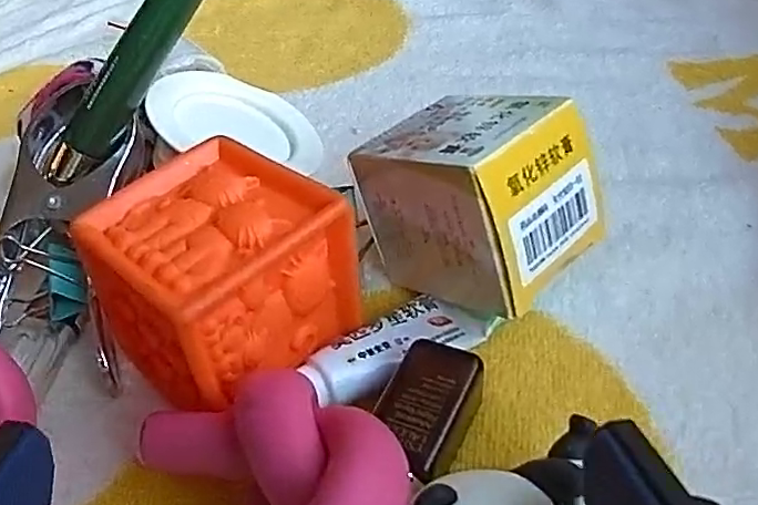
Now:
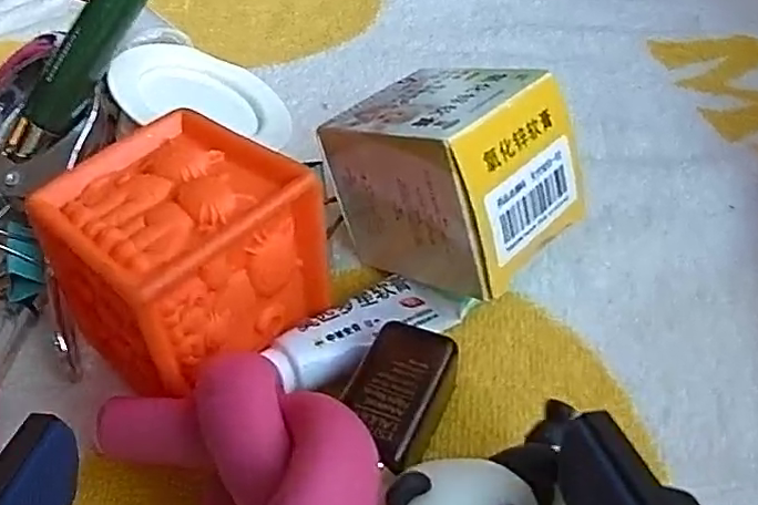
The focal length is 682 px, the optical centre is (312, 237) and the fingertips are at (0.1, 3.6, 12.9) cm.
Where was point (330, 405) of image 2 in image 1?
[363, 419]
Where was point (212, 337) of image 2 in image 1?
[250, 354]
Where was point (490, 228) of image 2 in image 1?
[514, 250]
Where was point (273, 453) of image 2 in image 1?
[308, 464]
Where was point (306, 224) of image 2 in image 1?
[339, 247]
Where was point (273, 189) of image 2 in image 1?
[307, 214]
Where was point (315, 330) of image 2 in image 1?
[347, 348]
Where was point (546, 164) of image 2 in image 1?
[568, 187]
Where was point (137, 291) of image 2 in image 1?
[180, 312]
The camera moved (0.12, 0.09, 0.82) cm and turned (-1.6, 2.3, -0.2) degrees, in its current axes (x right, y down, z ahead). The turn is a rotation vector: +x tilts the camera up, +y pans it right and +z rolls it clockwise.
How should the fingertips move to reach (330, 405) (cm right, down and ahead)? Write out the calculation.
Match in image 1: (363, 419)
Lens distortion: small
With the camera's turn undone = (363, 419) rotated by (1.6, -2.3, 0.2) degrees = (335, 398)
Disparity in y = 398 − 405 = -7 px, too small to triangulate
Depth by eye ≈ 12.2 cm
Right of the camera = (x − centre x) × depth ÷ focal length = (330 − 312) × 12.2 ÷ 682 = 0.3 cm
Down from the camera = (y − centre y) × depth ÷ focal length = (405 − 237) × 12.2 ÷ 682 = 3.0 cm
Offset = (right, down, depth) − fingertips = (0.3, 3.0, 12.2) − (0.1, 3.6, 12.9) = (0.2, -0.6, -0.7) cm
Between the fingers? yes
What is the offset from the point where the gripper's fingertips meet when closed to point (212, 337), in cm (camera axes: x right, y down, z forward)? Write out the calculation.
Match in image 1: (250, 354)
Lens distortion: small
With the camera's turn undone = (250, 354) rotated by (1.6, -2.3, 0.2) degrees = (222, 335)
Disparity in x = 222 − 212 = 10 px
Pixels from centre = 222 − 312 = -90 px
Depth = (focal length × move right − pixels from centre × move ahead) ÷ disparity = (682 × 0.12 − (-90) × 0.82) ÷ 10 = (81.84 − (-73.8)) ÷ 10 = 155.64 ÷ 10 = 15.6 cm
Right of the camera = (x − centre x) × depth ÷ focal length = (212 − 312) × 15.6 ÷ 682 = -2.3 cm
Down from the camera = (y − centre y) × depth ÷ focal length = (337 − 237) × 15.6 ÷ 682 = 2.3 cm
Offset = (right, down, depth) − fingertips = (-2.3, 2.3, 15.6) − (0.1, 3.6, 12.9) = (-2.4, -1.3, 2.7) cm
Between the fingers? no
